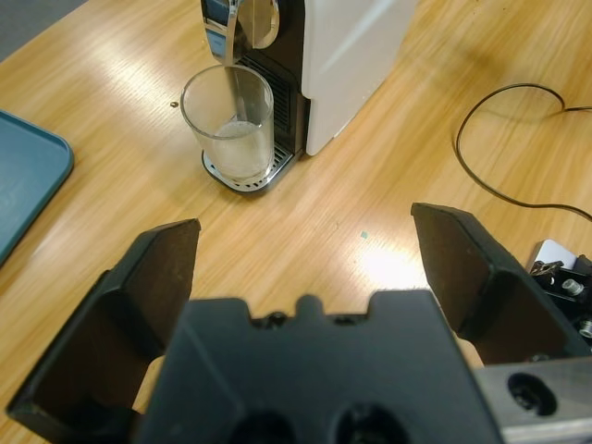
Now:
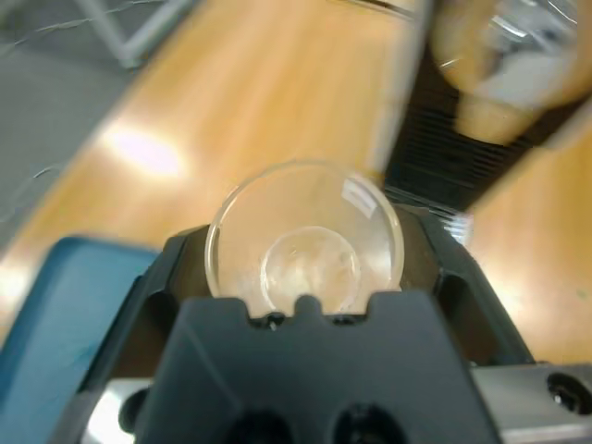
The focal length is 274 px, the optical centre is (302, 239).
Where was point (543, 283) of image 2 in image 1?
[337, 222]
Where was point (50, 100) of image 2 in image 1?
[42, 14]
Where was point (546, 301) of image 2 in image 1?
[334, 234]
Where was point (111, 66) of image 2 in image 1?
out of view
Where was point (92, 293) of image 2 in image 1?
out of view
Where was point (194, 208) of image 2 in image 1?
[83, 107]
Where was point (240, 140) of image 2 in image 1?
[140, 60]
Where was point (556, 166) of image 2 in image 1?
[391, 140]
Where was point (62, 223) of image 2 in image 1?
out of view
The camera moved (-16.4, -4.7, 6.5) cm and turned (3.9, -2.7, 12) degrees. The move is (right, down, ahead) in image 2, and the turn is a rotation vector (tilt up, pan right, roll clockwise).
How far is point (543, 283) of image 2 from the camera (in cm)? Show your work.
Match in image 1: (337, 222)
Lens distortion: small
Without the rotation = (337, 222) rotated by (-3.9, 2.7, -12) degrees = (348, 232)
Shift in x = 348 - 543 = -195 px
Pixels from centre = 348 - 302 = 46 px
Depth = (focal length · move right - pixels from centre · move ahead) / shift = (274 · (-16.4) - 46 · 6.5) / (-195) = (-4493.6 - 299) / (-195) = -4792.6 / (-195) = 24.6 cm
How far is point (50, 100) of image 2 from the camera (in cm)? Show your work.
Match in image 1: (42, 14)
Lens distortion: too large to triangulate
Estimated depth ≈ 127.7 cm
